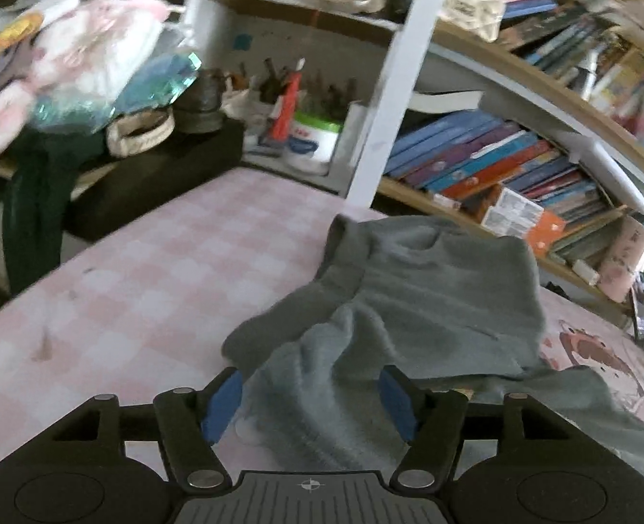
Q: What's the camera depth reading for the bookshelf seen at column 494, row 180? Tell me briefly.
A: Roughly 0.573 metres.
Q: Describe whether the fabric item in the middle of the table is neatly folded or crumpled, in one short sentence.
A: It is crumpled and lying loosely on the table.
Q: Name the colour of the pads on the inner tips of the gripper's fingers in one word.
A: Blue
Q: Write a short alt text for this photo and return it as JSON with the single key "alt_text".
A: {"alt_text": "A crumpled garment on a checked tabletop beside crowded shelves, with a black gripper in the foreground."}
